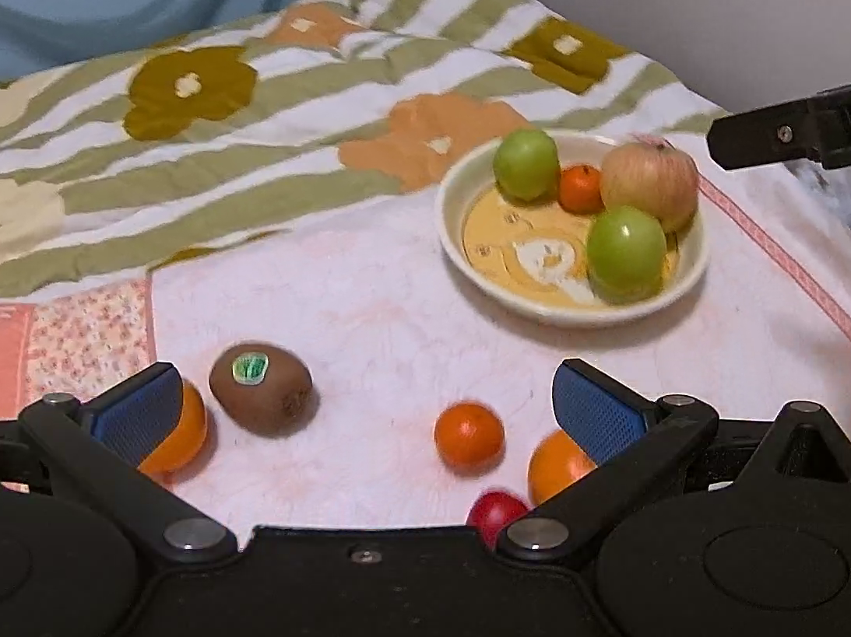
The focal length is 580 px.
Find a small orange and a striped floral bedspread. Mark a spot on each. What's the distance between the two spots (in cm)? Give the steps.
Small orange: pixel (469, 437), depth ≈ 28.0 cm
Striped floral bedspread: pixel (102, 170), depth ≈ 87.3 cm
Gap in the image plane ≈ 52.5 cm
Depth gap = 87.3 - 28.0 = 59.3 cm
Straight-line distance = √(gap in the image plane² + depth gap²) = √(52.5² + 59.3²) = 79.2 cm
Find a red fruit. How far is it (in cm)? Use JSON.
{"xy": [495, 507], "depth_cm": 25.3}
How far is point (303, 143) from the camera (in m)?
0.87
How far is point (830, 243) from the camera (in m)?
0.34
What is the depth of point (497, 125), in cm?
83.7
